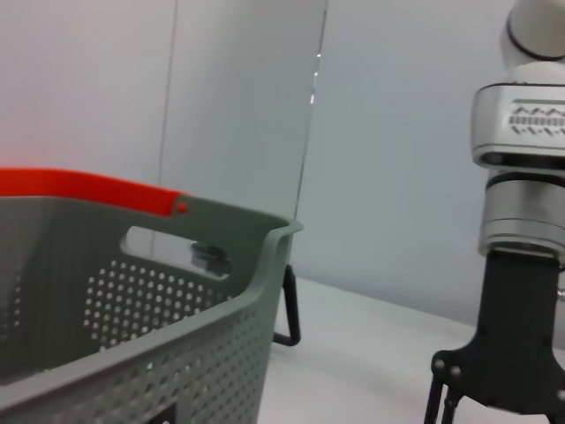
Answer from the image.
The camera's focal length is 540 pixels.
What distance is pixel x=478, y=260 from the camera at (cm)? 89.2 centimetres
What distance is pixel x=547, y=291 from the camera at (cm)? 37.6 centimetres
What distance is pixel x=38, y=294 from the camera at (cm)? 48.2 centimetres
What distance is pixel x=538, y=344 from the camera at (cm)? 37.0 centimetres
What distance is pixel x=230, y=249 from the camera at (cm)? 42.9 centimetres
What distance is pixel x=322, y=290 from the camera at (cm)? 92.1 centimetres
